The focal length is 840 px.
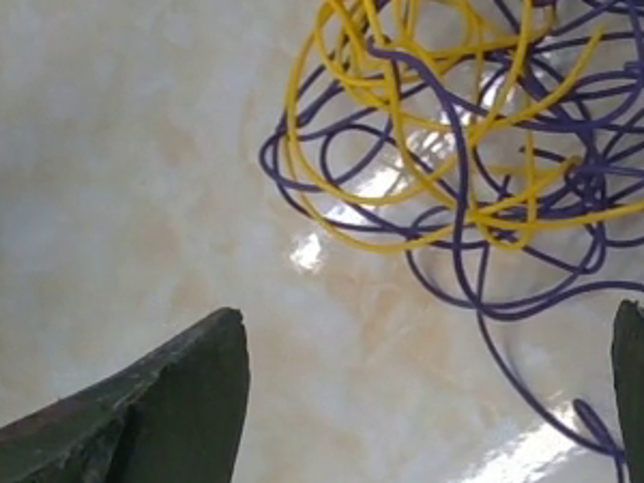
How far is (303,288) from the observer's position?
0.276 m

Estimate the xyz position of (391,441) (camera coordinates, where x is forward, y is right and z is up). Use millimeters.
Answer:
(257, 22, -61)

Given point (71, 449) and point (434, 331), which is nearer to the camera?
point (71, 449)

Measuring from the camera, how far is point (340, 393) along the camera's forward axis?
26.8cm

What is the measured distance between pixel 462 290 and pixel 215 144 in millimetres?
104

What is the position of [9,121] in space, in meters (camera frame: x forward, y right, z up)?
(0.352, -0.122, 0.048)

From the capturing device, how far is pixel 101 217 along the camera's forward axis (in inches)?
12.74

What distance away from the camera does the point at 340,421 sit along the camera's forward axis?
0.876ft

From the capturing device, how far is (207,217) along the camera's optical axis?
29.9cm

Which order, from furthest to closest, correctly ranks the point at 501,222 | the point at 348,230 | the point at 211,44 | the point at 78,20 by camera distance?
the point at 78,20
the point at 211,44
the point at 348,230
the point at 501,222

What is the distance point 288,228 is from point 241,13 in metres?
0.078

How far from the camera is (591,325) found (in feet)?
0.744

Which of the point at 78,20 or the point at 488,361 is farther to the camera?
the point at 78,20

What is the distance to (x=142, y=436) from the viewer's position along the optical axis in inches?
3.89

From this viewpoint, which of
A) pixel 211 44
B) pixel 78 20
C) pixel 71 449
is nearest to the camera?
pixel 71 449

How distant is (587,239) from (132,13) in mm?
190

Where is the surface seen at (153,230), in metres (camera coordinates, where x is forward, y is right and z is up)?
(0.310, -0.059, 0.004)

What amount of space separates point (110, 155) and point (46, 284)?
56 millimetres

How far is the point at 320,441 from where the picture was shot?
271mm

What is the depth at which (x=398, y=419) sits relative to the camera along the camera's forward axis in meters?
0.256

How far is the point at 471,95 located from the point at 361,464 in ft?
0.386

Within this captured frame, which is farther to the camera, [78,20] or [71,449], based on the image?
[78,20]

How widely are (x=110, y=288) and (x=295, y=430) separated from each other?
9.1 centimetres
